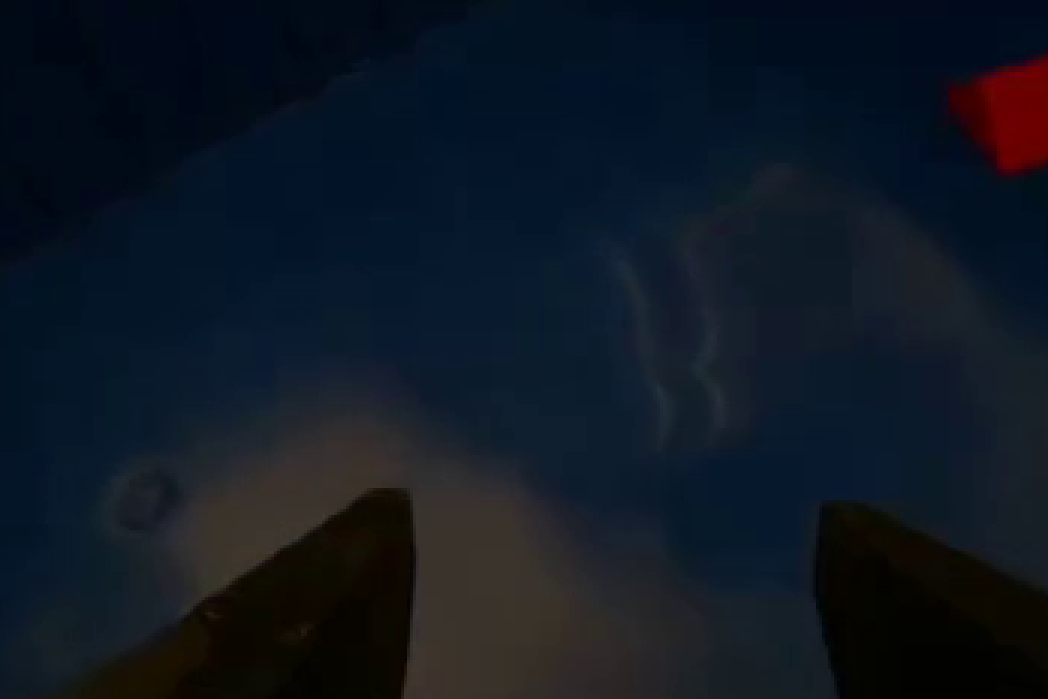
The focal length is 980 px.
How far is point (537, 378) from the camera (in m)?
0.269
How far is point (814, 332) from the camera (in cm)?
26.3
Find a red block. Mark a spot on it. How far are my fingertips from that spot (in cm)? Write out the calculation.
Where the fingertips would meet: at (612, 539), depth ~ 10.9 cm
Red block: at (1028, 112), depth ~ 28.1 cm
Forward = object depth - fingertip depth = 28.1 - 10.9 = 17.2 cm
Right of the fingertips ~ 13.7 cm
Down from the fingertips ~ -9.4 cm
Distance = sqrt(forward**2 + right**2 + down**2) = sqrt(17.2**2 + 13.7**2 + (-9.4)**2) = 23.9 cm
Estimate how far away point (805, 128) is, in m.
0.306
